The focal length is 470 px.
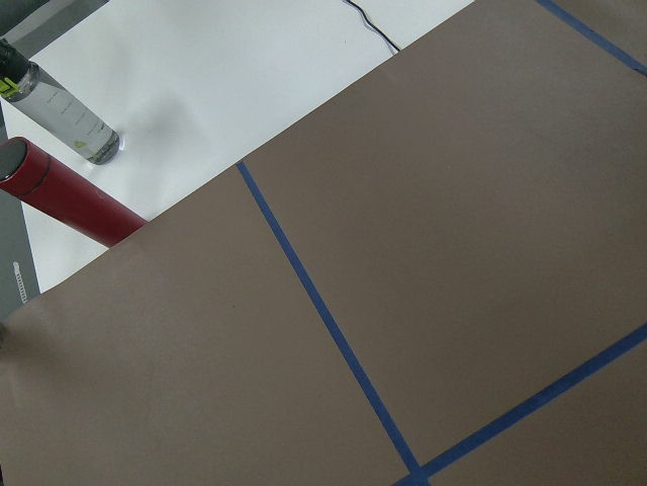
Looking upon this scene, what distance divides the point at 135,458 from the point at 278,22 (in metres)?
0.700

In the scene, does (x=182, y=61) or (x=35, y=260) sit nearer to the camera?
(x=35, y=260)

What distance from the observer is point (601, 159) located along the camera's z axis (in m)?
0.449

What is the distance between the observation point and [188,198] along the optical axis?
0.588 m

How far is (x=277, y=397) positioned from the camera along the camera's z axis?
1.493 feet

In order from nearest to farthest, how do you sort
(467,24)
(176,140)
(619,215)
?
(619,215) → (467,24) → (176,140)

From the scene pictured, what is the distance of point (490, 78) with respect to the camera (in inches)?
20.57

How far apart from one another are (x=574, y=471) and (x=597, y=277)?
0.160 m

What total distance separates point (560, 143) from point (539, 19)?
0.168 m

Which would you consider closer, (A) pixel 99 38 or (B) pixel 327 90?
(B) pixel 327 90

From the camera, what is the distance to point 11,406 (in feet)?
1.793

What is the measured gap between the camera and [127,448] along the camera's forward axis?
18.97 inches

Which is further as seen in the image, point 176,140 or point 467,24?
point 176,140

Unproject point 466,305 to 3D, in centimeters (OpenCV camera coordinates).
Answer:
(13.2, 5.5, 43.5)

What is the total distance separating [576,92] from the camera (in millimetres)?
484

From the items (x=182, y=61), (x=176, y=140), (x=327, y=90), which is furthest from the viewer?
(x=182, y=61)

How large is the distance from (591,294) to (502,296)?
0.072m

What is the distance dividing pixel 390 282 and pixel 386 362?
0.078 m

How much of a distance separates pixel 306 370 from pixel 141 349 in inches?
7.81

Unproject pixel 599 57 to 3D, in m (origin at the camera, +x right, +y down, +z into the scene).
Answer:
(0.290, -0.198, 0.491)

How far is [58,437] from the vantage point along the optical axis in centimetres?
51.1

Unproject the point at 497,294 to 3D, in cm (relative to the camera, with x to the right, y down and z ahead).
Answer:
(15.9, 4.4, 43.0)

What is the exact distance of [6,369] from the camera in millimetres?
571
